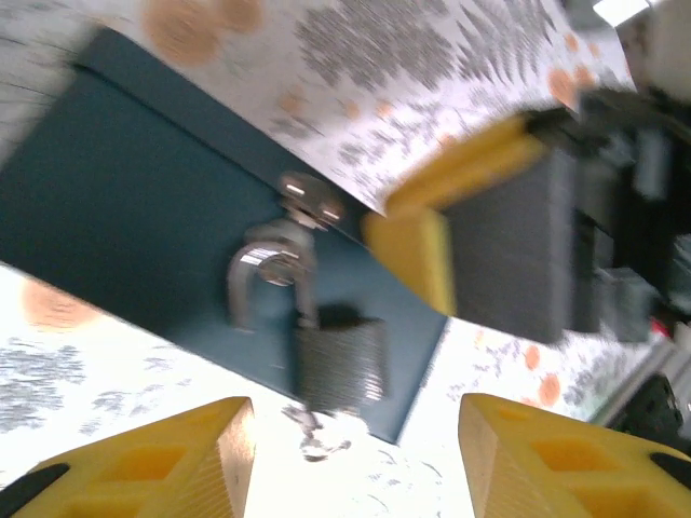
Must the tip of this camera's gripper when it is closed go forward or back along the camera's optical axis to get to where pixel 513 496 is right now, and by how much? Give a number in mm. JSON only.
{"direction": "back", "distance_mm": 29}

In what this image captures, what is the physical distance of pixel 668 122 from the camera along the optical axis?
10.3cm

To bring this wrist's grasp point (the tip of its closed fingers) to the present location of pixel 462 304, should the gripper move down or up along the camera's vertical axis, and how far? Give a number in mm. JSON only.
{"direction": "up", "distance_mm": 20}

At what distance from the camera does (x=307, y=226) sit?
0.149 metres

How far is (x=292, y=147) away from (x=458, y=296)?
0.638 feet

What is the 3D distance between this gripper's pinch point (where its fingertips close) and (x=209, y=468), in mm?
36

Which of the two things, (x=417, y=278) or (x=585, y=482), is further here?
(x=417, y=278)

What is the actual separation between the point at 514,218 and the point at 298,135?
208 mm

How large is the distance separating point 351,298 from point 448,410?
0.220 meters

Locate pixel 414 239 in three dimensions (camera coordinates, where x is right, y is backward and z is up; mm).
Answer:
(20, -128, 6)

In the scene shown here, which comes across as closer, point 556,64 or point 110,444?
point 110,444

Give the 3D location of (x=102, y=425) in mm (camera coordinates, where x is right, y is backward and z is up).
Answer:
(-133, -225, -90)

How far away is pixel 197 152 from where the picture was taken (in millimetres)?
135

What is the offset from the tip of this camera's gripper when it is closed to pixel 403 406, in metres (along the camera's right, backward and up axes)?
(0.019, -0.070, -0.023)

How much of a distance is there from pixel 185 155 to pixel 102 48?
1.49 inches

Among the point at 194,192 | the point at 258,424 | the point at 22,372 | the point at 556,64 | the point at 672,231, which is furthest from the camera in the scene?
the point at 556,64

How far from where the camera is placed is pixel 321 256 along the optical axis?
150 millimetres

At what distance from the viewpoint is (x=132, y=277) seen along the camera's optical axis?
0.124 m

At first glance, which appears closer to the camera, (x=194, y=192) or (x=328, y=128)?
(x=194, y=192)

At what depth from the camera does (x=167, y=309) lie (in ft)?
0.419

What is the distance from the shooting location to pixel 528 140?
12.3 centimetres

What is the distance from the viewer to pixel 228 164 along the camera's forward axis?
0.457 feet

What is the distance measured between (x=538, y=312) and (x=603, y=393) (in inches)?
14.91

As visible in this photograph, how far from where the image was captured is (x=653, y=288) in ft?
0.361

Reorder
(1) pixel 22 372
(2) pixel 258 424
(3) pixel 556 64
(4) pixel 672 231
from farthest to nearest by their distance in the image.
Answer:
(3) pixel 556 64, (2) pixel 258 424, (1) pixel 22 372, (4) pixel 672 231

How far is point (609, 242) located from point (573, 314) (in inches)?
0.95

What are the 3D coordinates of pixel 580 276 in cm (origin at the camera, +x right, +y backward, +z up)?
(6.7, -12.2, -0.5)
